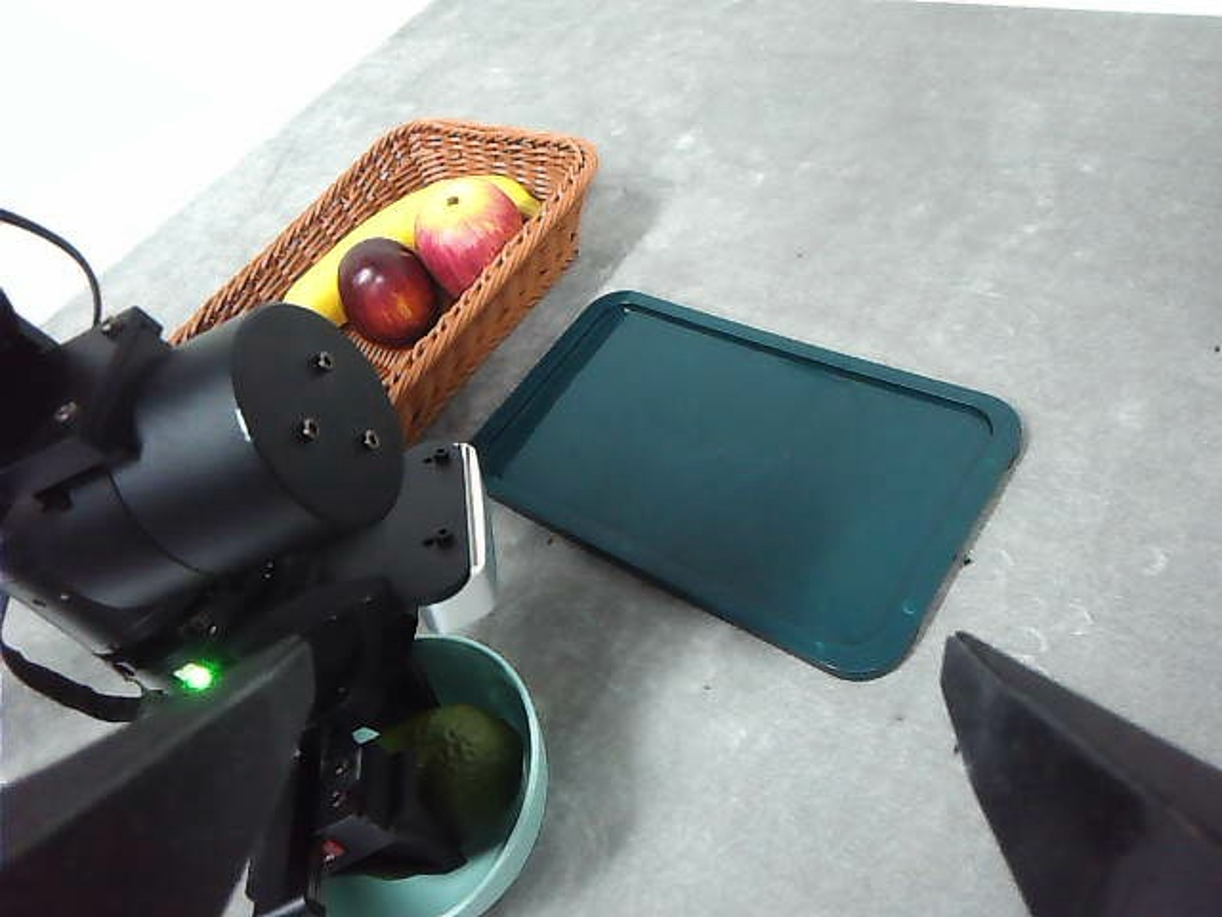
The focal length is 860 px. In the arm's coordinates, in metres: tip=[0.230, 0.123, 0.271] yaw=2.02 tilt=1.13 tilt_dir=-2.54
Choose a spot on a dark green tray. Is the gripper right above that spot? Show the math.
Dark green tray: pixel (755, 469)
Going straight down, the gripper lands: below the image
Offset right in the image ~ -0.001 m
Offset up in the image ~ 0.231 m
Image right, in the arm's axes = (cos(yaw), sin(yaw)) = (cos(2.02), sin(2.02)) = (-0.434, 0.901)
Image up, in the arm's axes = (-sin(yaw), cos(yaw)) = (-0.901, -0.434)
Move = offset right * image right + offset up * image up = -0.001 * (-0.434, 0.901) + 0.231 * (-0.901, -0.434) = (-0.208, -0.101) m
Goal = tip + move = (0.230, 0.123) + (-0.208, -0.101) = (0.022, 0.022) m
Length of the move = sqrt((-0.208)**2 + (-0.101)**2) = 0.231 m
Lined up (within 0.02 m)? 0.231 >= 0.02, so no
